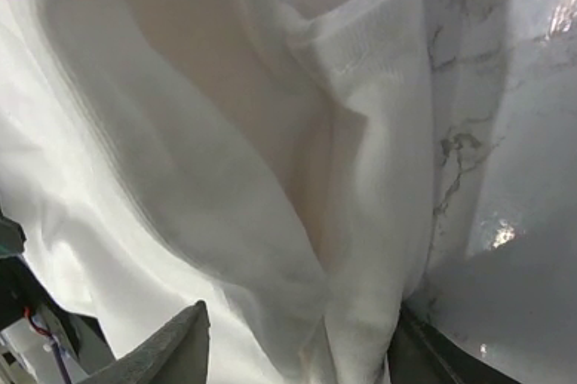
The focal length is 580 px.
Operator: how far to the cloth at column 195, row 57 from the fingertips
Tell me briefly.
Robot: Roughly 69 millimeters.
